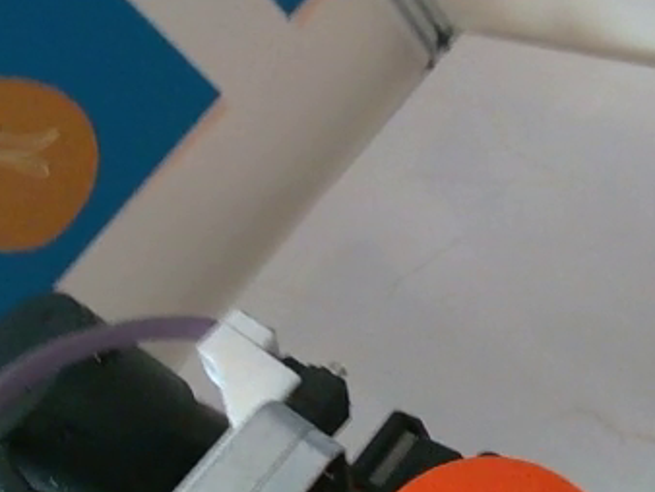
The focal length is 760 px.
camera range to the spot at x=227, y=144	837 mm
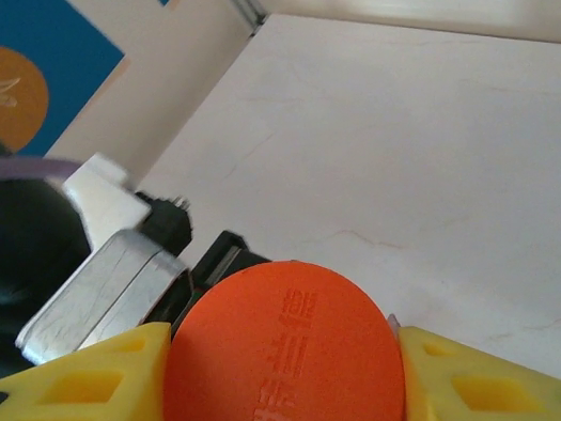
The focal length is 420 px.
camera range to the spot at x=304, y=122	592 mm
